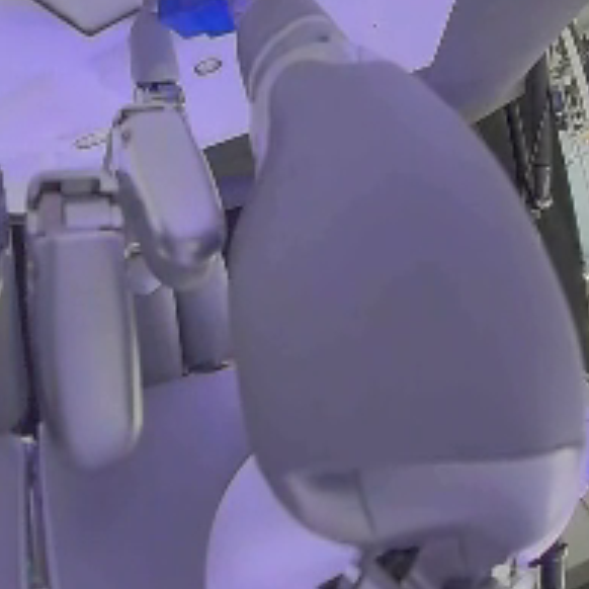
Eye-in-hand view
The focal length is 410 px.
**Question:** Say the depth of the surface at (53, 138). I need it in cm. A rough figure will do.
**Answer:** Approx. 18 cm

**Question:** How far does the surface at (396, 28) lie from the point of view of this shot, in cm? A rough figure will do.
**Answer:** Approx. 19 cm

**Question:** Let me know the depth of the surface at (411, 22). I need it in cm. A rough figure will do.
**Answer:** Approx. 19 cm

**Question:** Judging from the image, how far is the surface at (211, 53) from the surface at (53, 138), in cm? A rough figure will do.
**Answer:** Approx. 10 cm

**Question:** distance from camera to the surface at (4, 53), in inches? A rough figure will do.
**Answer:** Approx. 4 in

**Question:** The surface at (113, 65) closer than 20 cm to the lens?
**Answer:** Yes

